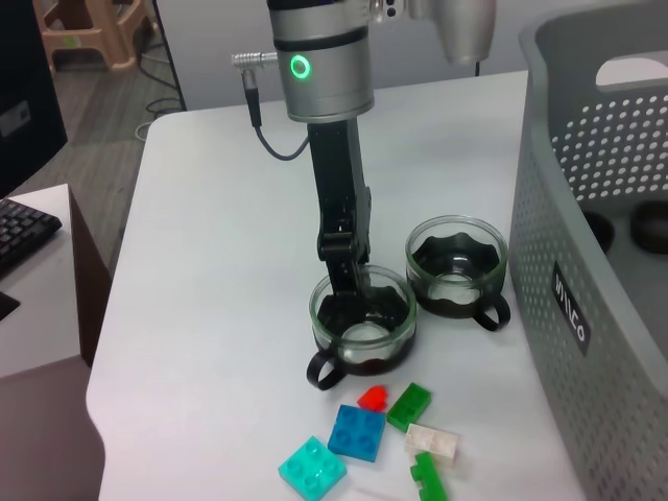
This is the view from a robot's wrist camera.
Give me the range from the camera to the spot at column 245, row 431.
16.9 inches, roughly.
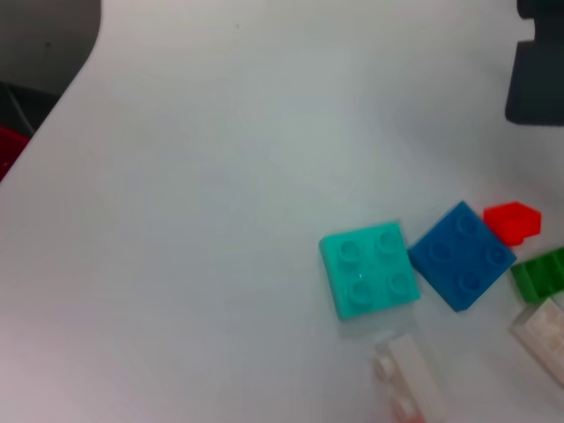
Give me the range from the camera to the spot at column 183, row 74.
8.7 inches, roughly.
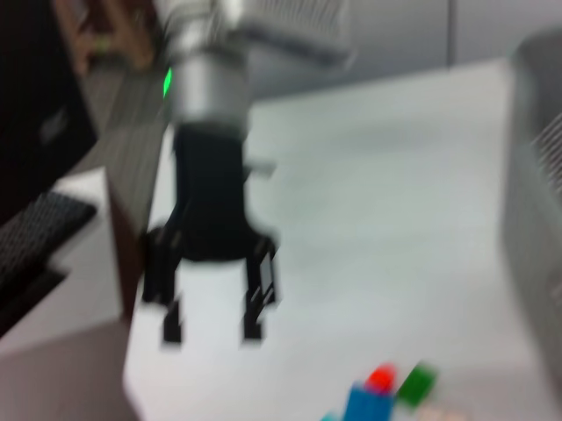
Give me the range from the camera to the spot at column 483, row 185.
21.8 inches, roughly.
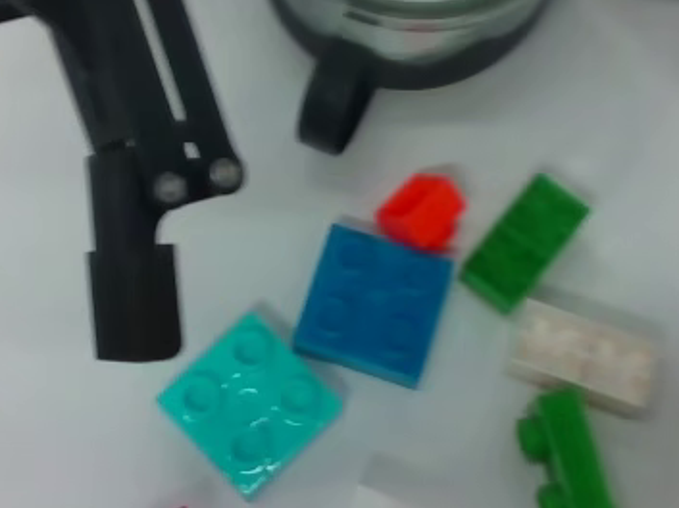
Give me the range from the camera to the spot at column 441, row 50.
10.9 inches, roughly.
